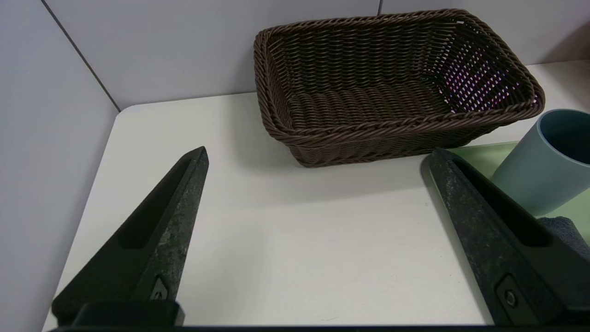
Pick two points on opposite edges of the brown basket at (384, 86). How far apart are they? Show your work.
Real size ≈ 29.8 cm
Edges: (258, 99), (528, 72)
Size in pixels = √((528 − 258)² + (99 − 72)²) = 271 px
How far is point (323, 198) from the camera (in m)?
0.35
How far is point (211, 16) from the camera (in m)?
0.38
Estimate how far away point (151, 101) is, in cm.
46.9
